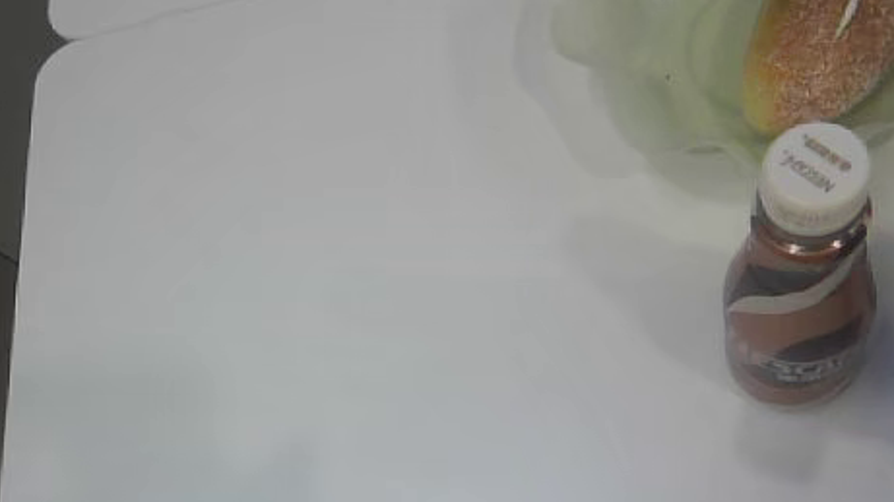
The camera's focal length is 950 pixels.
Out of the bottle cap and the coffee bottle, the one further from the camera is the coffee bottle.
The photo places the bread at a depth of 42.2 centimetres.
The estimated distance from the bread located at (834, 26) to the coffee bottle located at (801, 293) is 16.1 centimetres.
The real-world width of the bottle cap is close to 3.1 centimetres.
